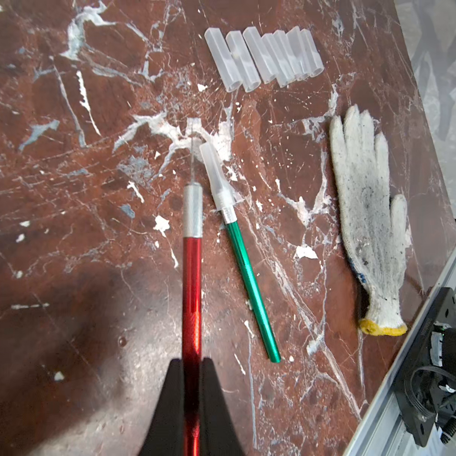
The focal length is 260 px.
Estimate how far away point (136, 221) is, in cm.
13.9
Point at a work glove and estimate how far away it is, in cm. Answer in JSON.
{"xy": [371, 214], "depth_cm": 26.7}
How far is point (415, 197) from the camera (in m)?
0.352
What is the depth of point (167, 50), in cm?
16.3
